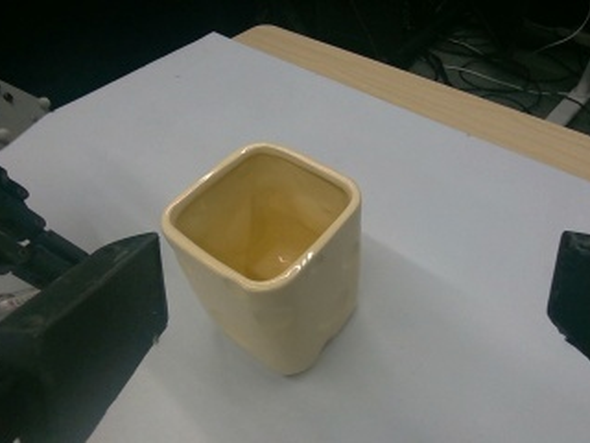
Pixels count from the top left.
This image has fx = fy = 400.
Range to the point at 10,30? Depth: 69.2cm.
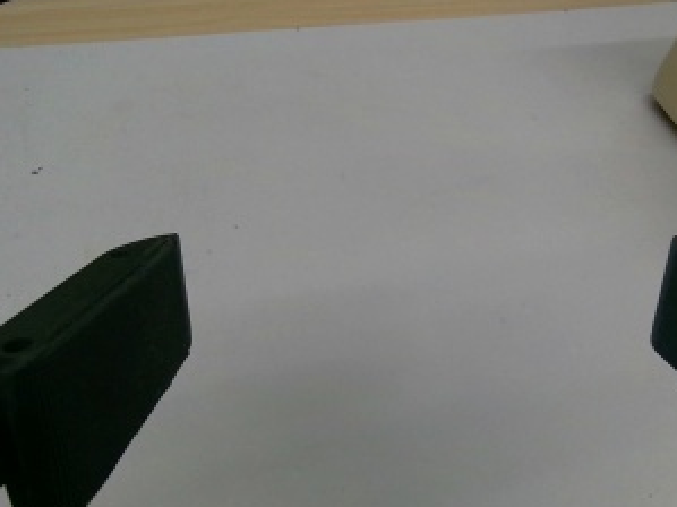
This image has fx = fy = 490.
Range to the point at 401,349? Depth: 19.8cm.
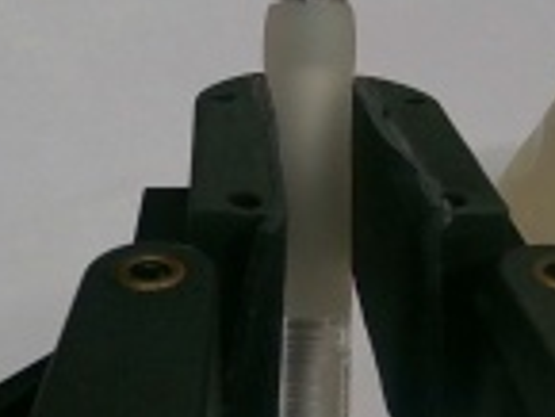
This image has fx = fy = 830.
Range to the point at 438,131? Depth: 9.0cm.
